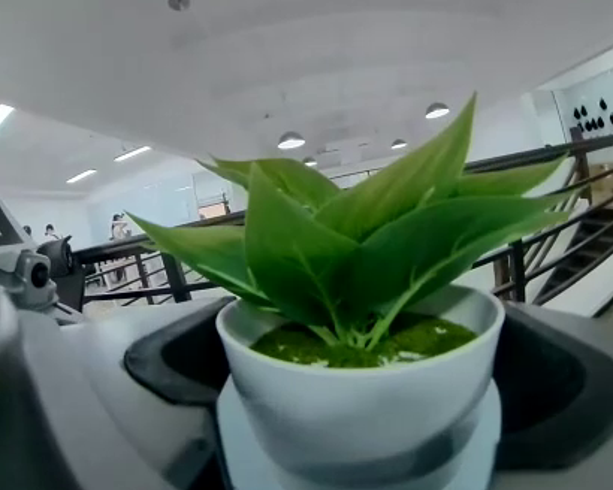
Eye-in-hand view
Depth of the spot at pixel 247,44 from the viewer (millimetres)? 2765 mm.
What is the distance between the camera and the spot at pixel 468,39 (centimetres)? 237.6 cm.
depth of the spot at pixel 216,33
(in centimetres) 242.8 cm.
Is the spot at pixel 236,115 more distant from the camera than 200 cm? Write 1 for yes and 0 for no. 1
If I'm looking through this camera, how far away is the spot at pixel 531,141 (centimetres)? 268.3 cm.
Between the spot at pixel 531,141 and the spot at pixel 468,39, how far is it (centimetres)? 243.8 cm.
